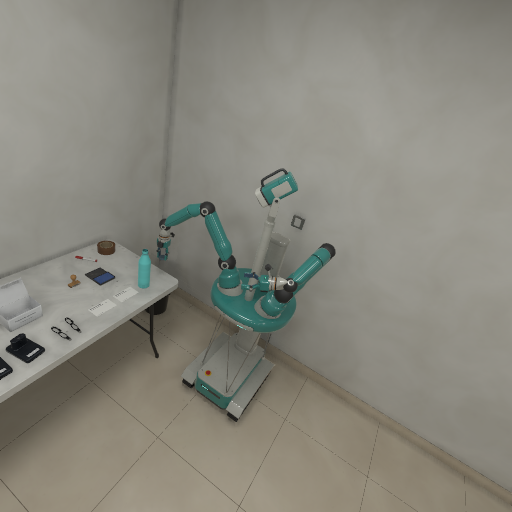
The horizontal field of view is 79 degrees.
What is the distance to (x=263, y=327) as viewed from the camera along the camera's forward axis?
175.2cm

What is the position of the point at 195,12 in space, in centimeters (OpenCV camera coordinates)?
(-37.5, -151.0, 190.8)

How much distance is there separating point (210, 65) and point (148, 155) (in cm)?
76.0

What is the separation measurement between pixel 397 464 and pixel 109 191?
108.25 inches

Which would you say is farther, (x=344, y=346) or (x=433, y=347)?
(x=344, y=346)

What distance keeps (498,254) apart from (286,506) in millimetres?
1823

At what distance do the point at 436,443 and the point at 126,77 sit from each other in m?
3.208

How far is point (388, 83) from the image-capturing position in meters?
1.555

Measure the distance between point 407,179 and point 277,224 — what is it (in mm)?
863

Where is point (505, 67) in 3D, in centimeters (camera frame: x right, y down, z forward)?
(107.7, -81.3, 132.8)

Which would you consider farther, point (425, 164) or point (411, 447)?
point (411, 447)

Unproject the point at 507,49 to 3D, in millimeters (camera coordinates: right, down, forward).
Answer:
(1067, -876, 1306)

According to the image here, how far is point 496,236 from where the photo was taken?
1569 millimetres

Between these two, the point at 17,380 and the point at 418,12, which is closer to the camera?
the point at 17,380

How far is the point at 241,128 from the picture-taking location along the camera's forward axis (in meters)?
2.044

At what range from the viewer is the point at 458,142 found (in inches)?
59.21

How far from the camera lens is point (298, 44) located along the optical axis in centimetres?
169.1

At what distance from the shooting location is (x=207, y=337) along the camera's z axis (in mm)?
2681

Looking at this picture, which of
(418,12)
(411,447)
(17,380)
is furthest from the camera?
(411,447)

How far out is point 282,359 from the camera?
103.95 inches

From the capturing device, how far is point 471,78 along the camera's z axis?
1395mm

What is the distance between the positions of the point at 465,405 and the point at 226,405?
155.6 cm

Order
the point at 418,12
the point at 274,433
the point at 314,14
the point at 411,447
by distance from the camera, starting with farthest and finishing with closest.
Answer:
1. the point at 411,447
2. the point at 274,433
3. the point at 314,14
4. the point at 418,12
